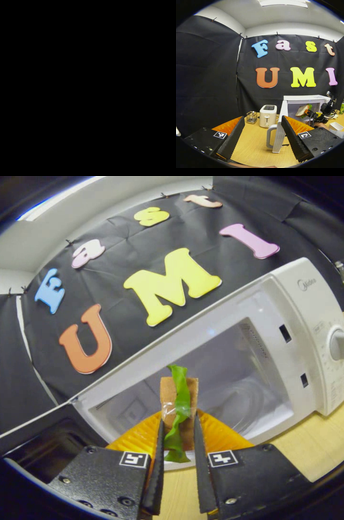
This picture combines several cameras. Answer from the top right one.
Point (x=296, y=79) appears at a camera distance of 84 cm.
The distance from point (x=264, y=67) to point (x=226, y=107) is 74 cm.
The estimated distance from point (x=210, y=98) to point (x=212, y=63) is 41 cm.
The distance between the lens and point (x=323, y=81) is 70 cm.
